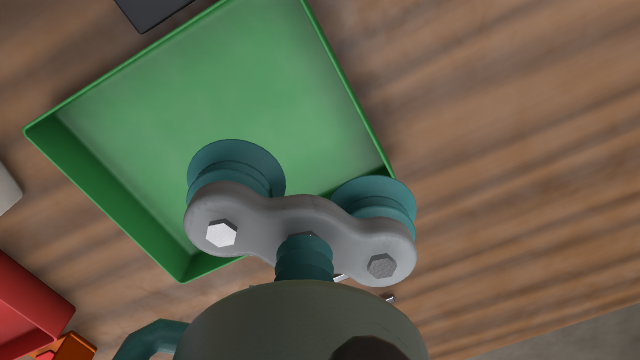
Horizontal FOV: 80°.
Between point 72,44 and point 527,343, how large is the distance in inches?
83.58

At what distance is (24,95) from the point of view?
0.370 meters

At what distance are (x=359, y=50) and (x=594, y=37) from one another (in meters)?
0.217

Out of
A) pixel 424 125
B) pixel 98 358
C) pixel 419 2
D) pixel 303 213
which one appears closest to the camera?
pixel 303 213

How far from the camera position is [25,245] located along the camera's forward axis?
0.464 m

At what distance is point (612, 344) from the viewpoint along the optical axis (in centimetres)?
185.5

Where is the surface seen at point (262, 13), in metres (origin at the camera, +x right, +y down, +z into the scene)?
(-0.050, -0.145, 0.334)

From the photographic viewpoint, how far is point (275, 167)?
0.410ft

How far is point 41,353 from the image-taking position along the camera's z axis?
1.820 ft

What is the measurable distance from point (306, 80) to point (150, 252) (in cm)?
24.6

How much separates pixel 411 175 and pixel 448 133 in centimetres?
6.0

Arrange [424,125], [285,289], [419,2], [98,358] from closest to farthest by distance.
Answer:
[285,289] < [419,2] < [424,125] < [98,358]

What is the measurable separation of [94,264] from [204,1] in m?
0.353

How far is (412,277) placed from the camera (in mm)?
507

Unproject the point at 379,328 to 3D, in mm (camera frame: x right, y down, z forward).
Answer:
(10, 24, 63)

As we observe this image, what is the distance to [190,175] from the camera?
126 mm

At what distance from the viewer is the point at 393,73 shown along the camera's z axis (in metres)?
0.367

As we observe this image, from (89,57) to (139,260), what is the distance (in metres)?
0.249

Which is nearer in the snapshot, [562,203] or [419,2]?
[419,2]

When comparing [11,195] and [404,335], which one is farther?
[11,195]

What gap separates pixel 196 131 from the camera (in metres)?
0.390

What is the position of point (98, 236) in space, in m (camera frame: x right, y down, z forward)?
(-0.265, 0.068, 0.460)

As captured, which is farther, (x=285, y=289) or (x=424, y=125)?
(x=424, y=125)
